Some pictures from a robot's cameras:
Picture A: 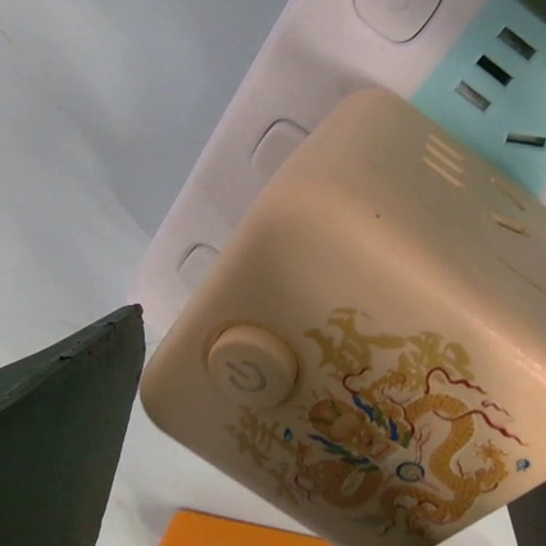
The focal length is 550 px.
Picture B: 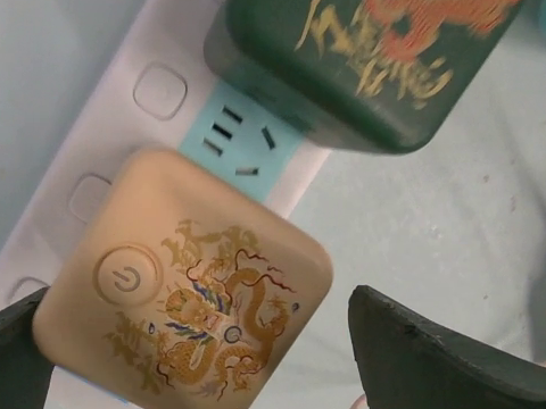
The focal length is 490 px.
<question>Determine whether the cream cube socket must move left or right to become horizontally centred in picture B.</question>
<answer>right</answer>
